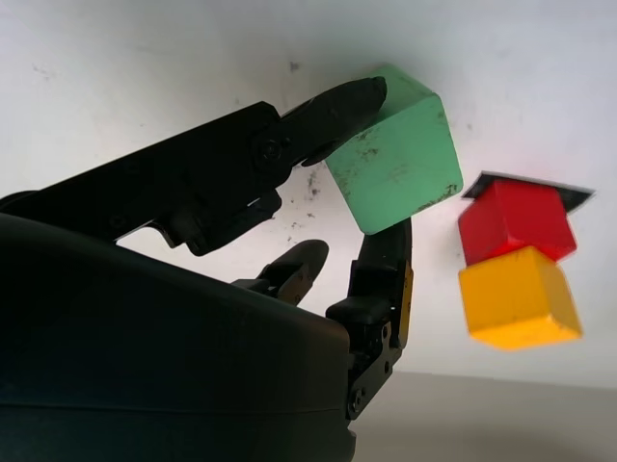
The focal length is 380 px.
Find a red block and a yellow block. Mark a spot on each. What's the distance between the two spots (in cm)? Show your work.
Red block: pixel (517, 216), depth ≈ 23.3 cm
Yellow block: pixel (517, 298), depth ≈ 21.7 cm
Offset in the image plane ≈ 4.9 cm
Depth offset = 23.3 - 21.7 = 1.6 cm
Total distance = √(offset in the image plane² + depth offset²) = √(4.9² + 1.6²) = 5.2 cm
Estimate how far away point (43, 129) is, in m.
0.222
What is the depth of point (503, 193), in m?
0.240
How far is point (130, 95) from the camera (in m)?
0.200
